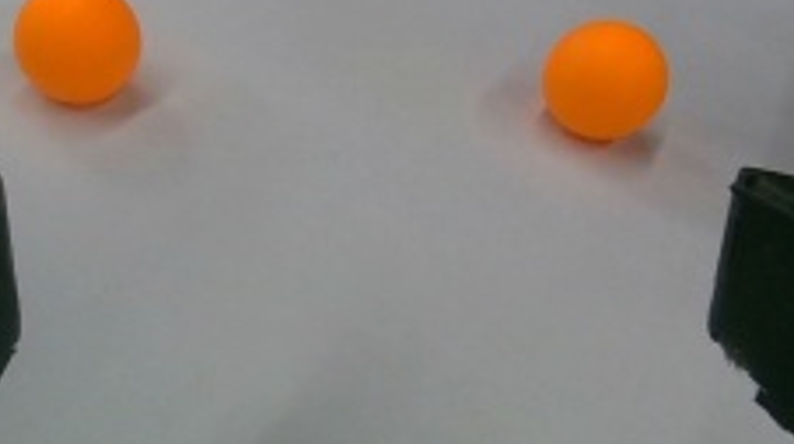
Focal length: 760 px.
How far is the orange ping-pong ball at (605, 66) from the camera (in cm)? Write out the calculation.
True size ≈ 3.9 cm
Edges: (605, 22), (605, 141)
Apparent size = 141 - 22 = 119 px
Distance = focal length × true size / apparent size = 760 × 3.9 / 119 = 24.9 cm
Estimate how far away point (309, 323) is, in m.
0.191
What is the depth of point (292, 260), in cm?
20.7
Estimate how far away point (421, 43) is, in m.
0.307
